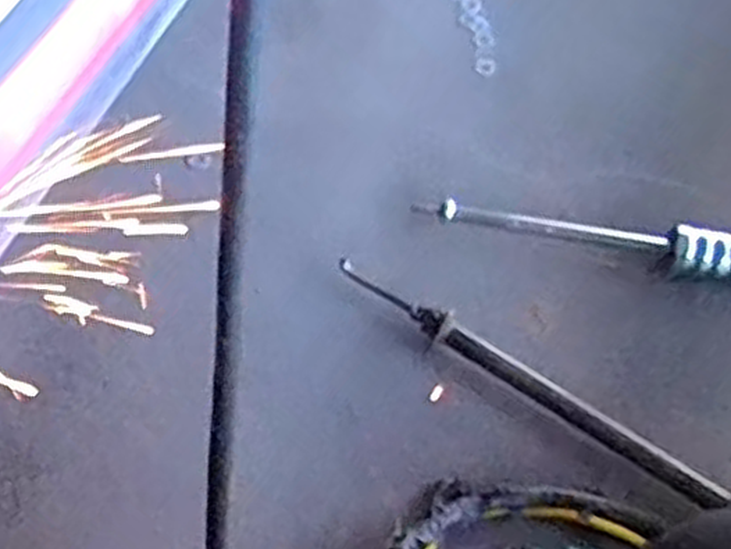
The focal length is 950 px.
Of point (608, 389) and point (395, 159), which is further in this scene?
point (395, 159)

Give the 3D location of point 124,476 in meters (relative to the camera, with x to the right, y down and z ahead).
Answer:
(-0.202, 0.169, 0.772)

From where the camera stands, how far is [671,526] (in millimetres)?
780

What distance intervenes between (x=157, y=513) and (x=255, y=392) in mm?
135

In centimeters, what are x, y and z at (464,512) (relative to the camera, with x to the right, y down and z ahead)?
(7.8, 19.0, 76.3)

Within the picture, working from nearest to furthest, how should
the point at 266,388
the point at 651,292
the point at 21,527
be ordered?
1. the point at 21,527
2. the point at 266,388
3. the point at 651,292

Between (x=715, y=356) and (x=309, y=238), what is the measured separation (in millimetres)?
393

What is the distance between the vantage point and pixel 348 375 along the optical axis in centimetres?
84.9

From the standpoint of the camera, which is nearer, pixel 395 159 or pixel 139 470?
pixel 139 470

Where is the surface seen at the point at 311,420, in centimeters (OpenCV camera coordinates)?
(-4.8, 12.8, 82.6)

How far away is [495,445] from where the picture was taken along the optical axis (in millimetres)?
829

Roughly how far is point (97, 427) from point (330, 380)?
8.21 inches

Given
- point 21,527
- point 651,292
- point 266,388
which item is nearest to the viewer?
point 21,527

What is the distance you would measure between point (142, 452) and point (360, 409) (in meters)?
0.194

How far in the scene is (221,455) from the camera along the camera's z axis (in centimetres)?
64.1

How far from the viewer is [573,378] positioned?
884 millimetres

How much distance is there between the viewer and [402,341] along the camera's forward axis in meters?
0.868

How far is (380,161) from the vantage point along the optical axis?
0.977 metres

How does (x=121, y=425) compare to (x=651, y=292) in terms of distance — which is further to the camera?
(x=651, y=292)

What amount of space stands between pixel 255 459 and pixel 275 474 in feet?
0.071

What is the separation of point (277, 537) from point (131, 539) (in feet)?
0.407

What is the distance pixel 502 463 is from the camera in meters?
0.822

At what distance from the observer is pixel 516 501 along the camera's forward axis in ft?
2.551
